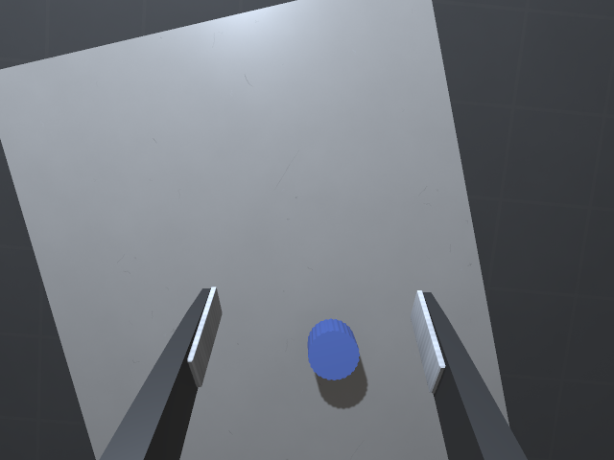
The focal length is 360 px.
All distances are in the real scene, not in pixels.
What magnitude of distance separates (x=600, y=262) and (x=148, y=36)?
12.95 inches

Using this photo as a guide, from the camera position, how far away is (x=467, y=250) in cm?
23.7

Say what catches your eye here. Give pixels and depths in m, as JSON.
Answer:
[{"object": "cap", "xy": [332, 350], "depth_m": 0.220}]

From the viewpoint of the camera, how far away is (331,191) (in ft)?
0.763

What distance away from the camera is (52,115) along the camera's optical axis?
0.746 ft

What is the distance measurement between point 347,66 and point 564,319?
8.78 inches

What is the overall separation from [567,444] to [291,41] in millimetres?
333

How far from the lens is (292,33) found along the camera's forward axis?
22.4cm

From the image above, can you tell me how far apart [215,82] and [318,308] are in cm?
16.1

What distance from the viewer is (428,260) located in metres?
0.237

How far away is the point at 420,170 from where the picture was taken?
23.2 cm

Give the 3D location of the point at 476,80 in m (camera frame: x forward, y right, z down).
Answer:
(0.228, 0.108, -0.096)

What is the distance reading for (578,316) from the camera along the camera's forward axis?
9.54 inches

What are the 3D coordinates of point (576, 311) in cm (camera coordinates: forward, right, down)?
(24.2, 18.3, 5.6)

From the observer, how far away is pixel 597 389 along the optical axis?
9.73 inches
